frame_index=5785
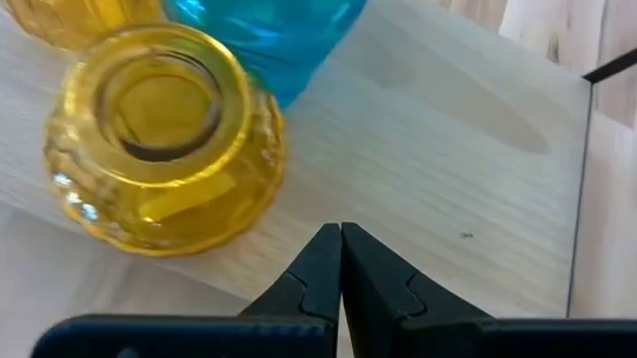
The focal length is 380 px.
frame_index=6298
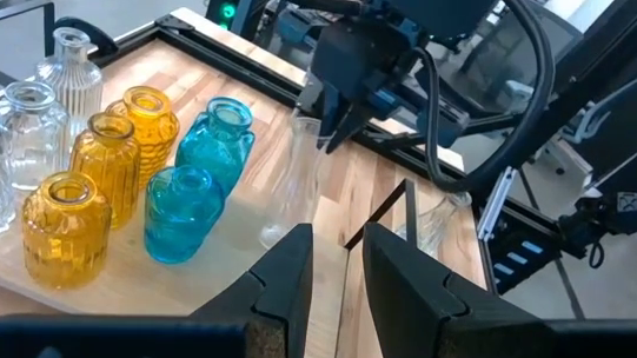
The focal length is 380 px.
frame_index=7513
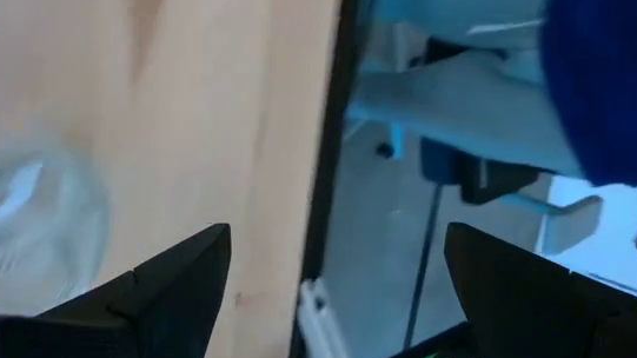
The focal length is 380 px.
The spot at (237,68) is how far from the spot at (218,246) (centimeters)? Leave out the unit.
15.0
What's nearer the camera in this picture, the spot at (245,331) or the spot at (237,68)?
spot at (237,68)
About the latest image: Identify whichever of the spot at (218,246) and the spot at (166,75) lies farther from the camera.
spot at (166,75)
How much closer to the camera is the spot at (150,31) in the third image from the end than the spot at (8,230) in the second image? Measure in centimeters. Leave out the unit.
24.8
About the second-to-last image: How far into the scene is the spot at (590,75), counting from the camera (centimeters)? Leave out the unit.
65.2
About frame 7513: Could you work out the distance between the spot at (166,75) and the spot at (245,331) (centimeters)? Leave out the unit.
17.9
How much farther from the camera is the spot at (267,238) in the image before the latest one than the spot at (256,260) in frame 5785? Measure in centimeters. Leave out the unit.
28.5
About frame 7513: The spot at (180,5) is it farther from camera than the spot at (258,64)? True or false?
false
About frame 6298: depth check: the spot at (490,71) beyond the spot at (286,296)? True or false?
true
